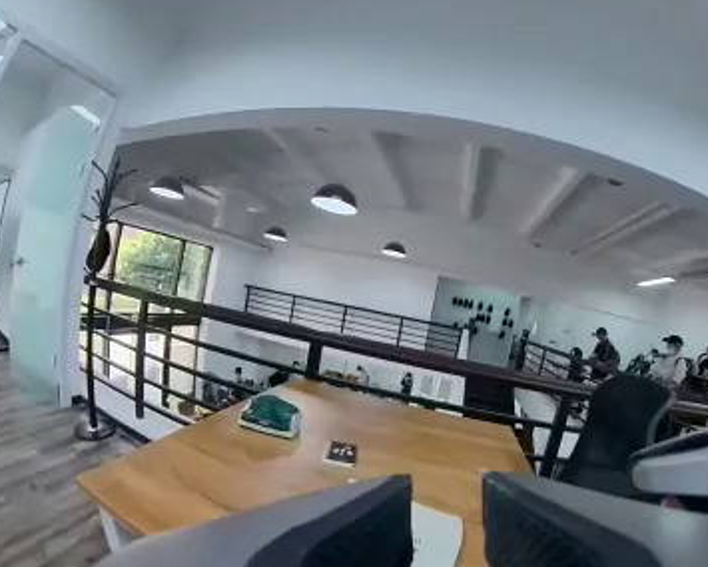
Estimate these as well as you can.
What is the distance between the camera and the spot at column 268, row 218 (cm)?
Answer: 814
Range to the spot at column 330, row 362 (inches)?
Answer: 294
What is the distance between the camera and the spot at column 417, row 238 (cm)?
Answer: 730
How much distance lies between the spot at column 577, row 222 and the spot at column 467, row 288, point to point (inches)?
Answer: 122
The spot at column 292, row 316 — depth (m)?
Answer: 8.25
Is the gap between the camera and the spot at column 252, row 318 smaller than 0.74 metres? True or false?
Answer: False.
